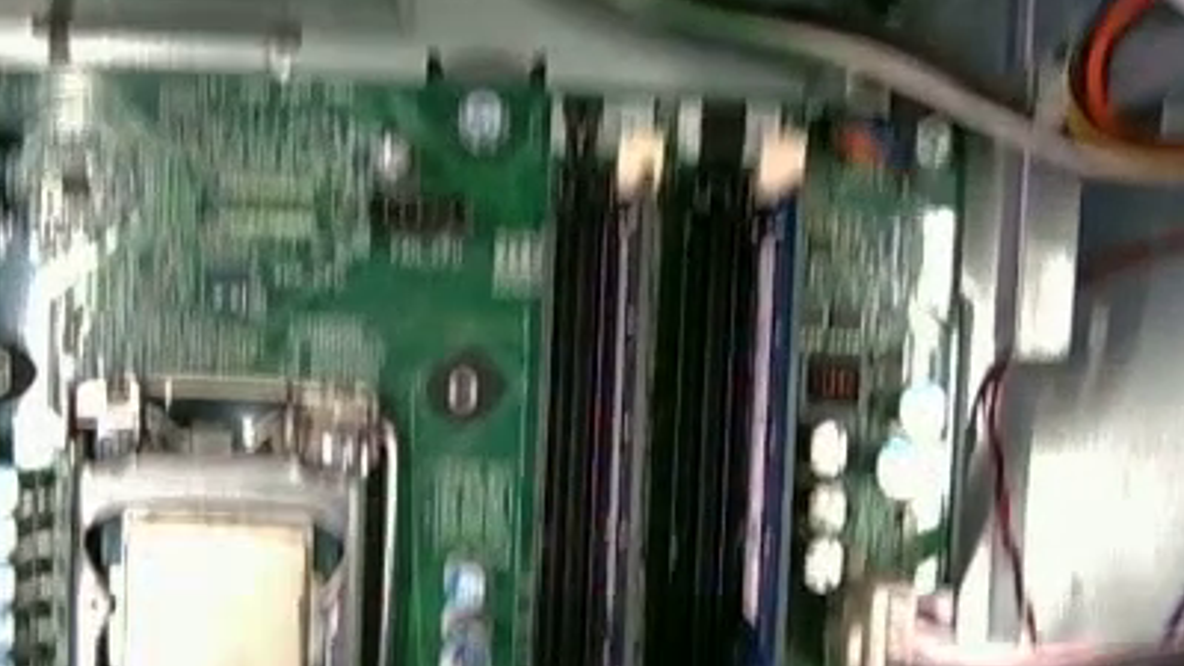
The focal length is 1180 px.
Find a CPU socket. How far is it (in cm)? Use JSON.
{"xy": [220, 584], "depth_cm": 18.5}
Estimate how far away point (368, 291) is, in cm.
19.0
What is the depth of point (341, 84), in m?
0.190
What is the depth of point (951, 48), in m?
0.200
